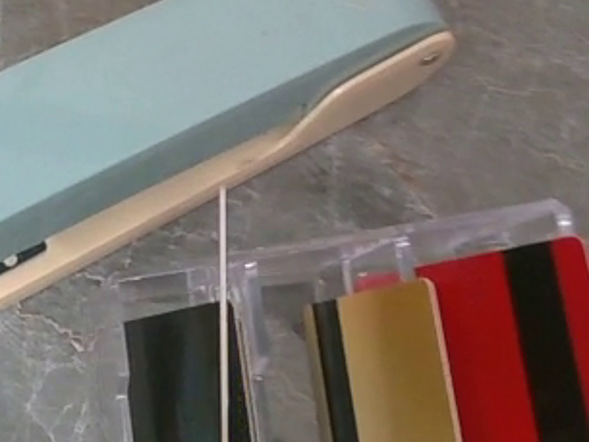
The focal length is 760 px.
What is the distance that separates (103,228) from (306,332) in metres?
0.06

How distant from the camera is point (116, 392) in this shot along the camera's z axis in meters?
0.21

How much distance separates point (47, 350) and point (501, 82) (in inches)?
6.14

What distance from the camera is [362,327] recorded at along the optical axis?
0.559 ft

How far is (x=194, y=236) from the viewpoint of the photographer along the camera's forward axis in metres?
0.22

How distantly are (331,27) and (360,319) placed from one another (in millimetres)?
68

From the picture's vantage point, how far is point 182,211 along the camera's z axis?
0.22 m

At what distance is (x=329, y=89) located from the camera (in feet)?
0.63

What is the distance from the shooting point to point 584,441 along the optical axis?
15.3 centimetres

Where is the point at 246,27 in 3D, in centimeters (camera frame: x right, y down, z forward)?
(-1.1, -4.5, 17.4)

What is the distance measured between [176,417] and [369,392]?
44mm

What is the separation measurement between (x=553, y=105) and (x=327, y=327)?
104 millimetres

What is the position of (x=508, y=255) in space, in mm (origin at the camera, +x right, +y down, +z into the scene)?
(45, 7, 163)

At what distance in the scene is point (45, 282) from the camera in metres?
0.21

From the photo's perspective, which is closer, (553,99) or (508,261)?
(508,261)

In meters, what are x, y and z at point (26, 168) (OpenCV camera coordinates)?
(-0.058, -0.011, 0.160)

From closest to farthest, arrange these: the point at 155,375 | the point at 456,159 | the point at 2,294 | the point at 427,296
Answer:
1. the point at 427,296
2. the point at 155,375
3. the point at 2,294
4. the point at 456,159

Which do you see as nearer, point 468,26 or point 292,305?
point 292,305

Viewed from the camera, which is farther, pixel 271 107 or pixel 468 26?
pixel 468 26

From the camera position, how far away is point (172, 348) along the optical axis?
0.575ft

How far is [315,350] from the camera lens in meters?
0.19

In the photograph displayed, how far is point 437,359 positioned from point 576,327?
0.03 meters

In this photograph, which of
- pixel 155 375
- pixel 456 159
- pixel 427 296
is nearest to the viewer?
pixel 427 296
